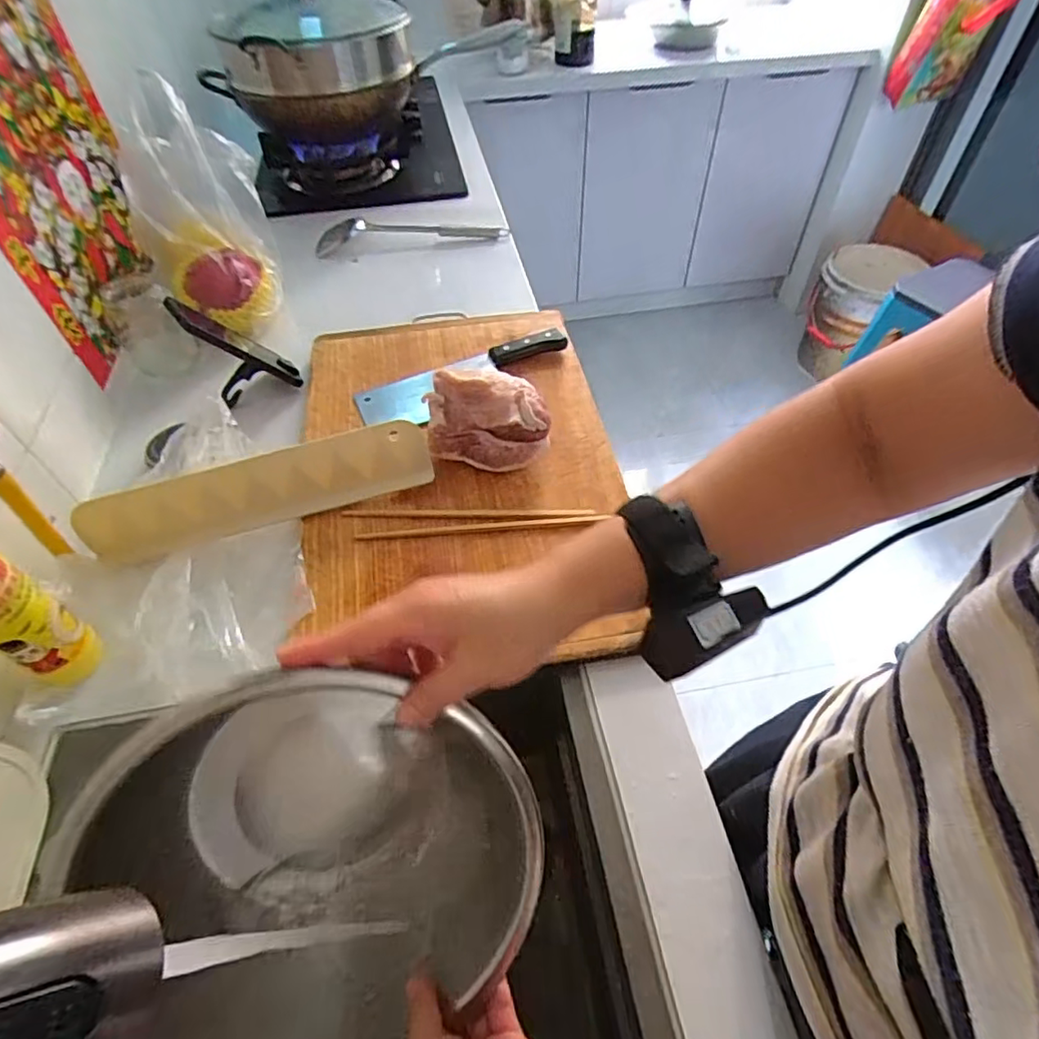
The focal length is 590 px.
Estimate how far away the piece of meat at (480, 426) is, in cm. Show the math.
Opposite edges: (427, 424), (550, 424)
Physical size ≈ 13.2 cm
Size in the image = 550 - 427 = 123 px
Depth = focal length * physical size / size in the image = 590 * 13.2 / 123 = 63.3 cm
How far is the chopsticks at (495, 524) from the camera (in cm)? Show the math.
Opposite edges: (356, 535), (606, 516)
Physical size ≈ 25.2 cm
Size in the image = sqrt((606 - 356)^2 + (535 - 516)^2) = 251 px
Depth = focal length * physical size / size in the image = 590 * 25.2 / 251 = 59.2 cm
